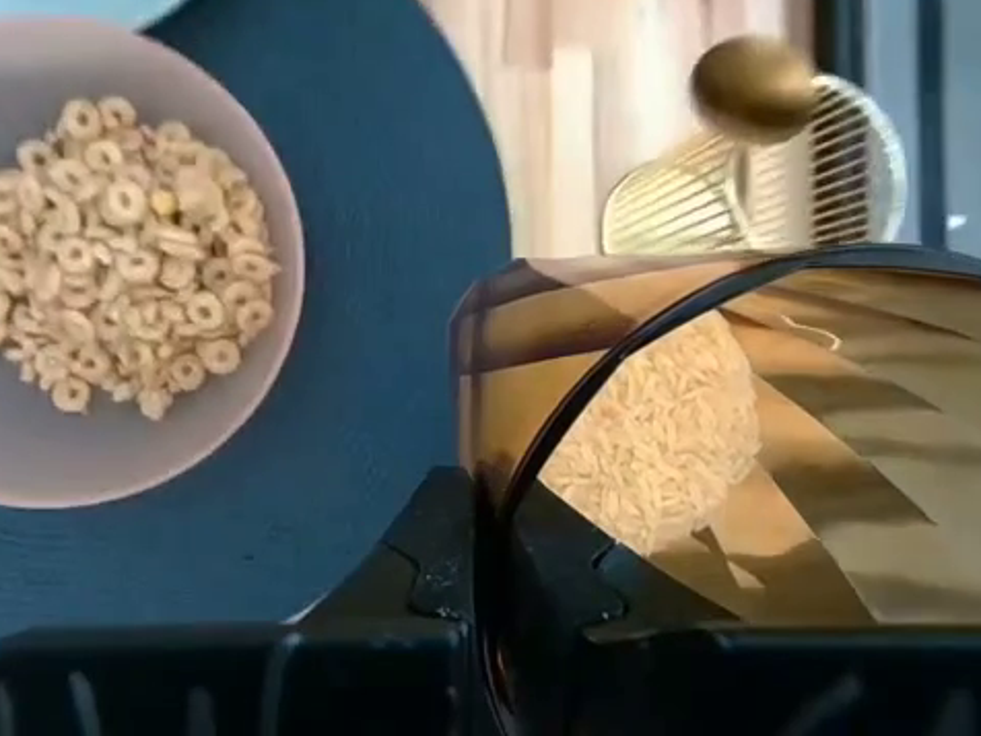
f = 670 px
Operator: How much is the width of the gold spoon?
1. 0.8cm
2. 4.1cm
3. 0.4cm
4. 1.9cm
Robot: 2. 4.1cm
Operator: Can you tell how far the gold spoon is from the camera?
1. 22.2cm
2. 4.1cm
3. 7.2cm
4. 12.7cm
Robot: 1. 22.2cm
